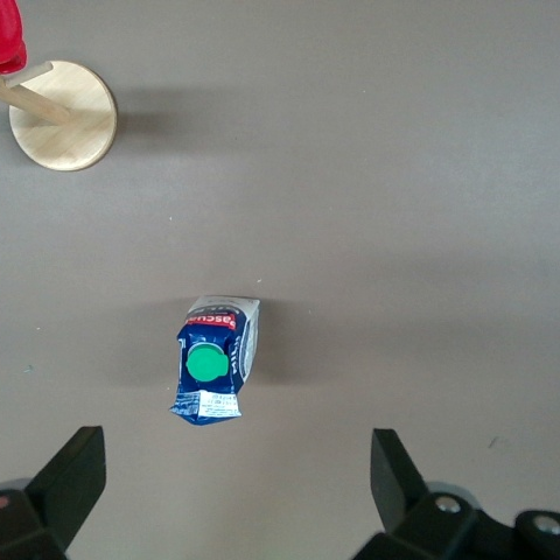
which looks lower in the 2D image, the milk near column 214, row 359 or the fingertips The fingertips are lower in the 2D image.
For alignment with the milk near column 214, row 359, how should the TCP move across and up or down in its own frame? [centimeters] You'd move 3.5 cm left and 2.1 cm down.
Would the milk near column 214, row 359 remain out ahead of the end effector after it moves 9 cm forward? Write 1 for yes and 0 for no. 1
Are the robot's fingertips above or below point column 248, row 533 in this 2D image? In the 2D image, the robot's fingertips are above point column 248, row 533.
